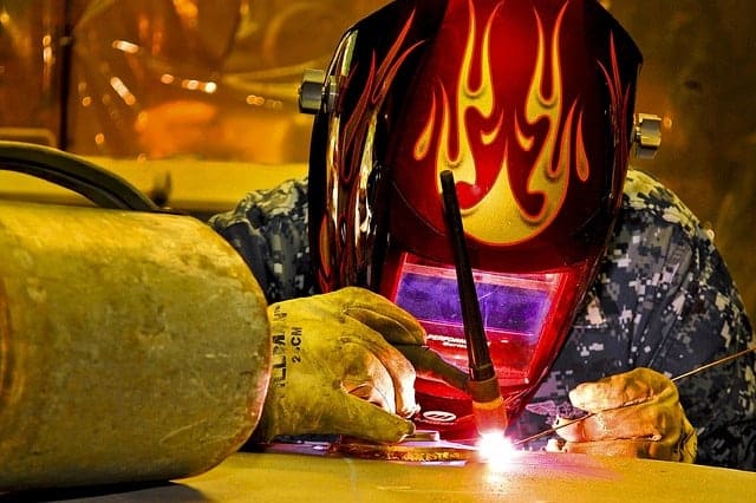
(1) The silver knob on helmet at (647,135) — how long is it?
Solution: 3.5 cm
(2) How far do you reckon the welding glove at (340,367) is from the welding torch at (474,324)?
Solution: 9.1 cm
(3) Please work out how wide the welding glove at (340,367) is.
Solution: 13.0 cm
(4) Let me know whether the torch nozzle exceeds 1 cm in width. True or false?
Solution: true
